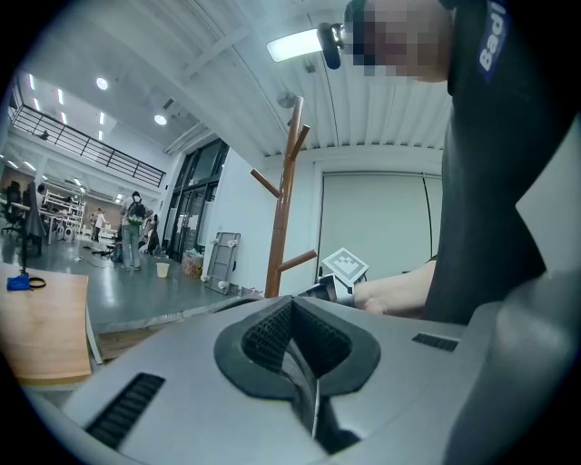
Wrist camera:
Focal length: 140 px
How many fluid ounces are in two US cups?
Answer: Two US cups hold 16 US fluid ounces.
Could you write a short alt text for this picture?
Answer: Fisheye view past a dark gripper in a bright, high-ceilinged workspace, with a person in dark clothing close by on the right.
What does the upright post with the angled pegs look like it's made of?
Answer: It looks like it's made of reddish-brown wood.
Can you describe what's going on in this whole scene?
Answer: The camera looks out over a dark gripper into a large, bright indoor space with white walls and a grey floor. Someone in dark clothing stands close on the right near a wooden stand with pegs, while other people are farther back on the left. A railing runs along an upper level in the background.
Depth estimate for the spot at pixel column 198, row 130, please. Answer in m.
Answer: 3.51
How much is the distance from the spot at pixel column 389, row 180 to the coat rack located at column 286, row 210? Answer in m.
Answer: 2.42
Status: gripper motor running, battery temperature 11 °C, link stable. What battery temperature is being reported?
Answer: The battery temperature is reported as 11 °C.
